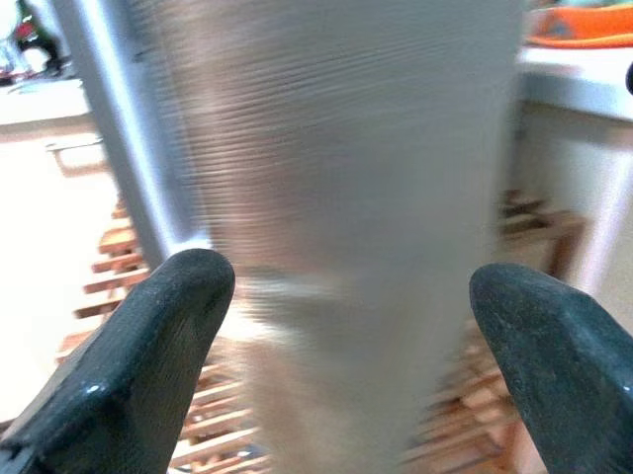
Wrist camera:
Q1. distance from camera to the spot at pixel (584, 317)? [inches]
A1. I'd say 2.6 inches.

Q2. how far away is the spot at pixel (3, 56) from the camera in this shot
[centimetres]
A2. Looks like 101.7 centimetres.

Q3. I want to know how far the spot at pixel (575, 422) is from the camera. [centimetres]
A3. Somewhere near 6.4 centimetres.

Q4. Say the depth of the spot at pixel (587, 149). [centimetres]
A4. Roughly 46.4 centimetres from the viewpoint.

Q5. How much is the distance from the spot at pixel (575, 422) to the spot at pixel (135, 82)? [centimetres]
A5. 40.1 centimetres or so.

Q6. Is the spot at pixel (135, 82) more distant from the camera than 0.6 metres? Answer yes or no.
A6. No

